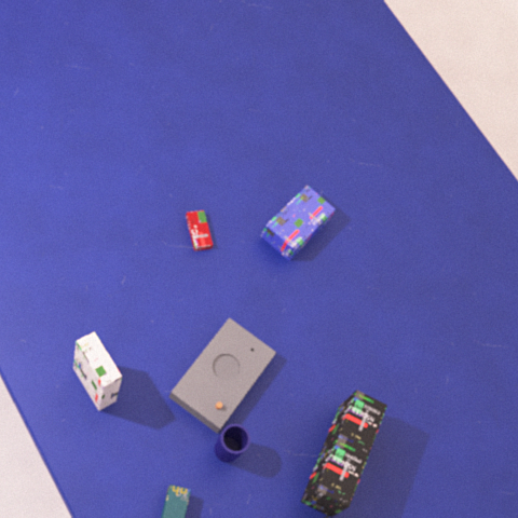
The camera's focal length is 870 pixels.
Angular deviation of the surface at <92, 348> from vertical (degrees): 90°
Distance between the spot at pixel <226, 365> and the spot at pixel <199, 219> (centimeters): 21.2 centimeters
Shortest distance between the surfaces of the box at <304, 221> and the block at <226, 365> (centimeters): 13.2 centimeters
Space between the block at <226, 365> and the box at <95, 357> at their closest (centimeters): 6.6 centimeters
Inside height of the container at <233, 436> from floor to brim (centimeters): 4.8 centimeters
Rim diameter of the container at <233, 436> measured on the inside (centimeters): 3.0 centimeters
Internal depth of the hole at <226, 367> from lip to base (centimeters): 0.4 centimeters
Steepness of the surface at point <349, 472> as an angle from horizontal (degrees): 0°
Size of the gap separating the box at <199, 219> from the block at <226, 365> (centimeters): 11.0 centimeters
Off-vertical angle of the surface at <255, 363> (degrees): 90°
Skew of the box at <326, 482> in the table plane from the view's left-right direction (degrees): 66°
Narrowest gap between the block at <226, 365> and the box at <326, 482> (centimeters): 10.7 centimeters
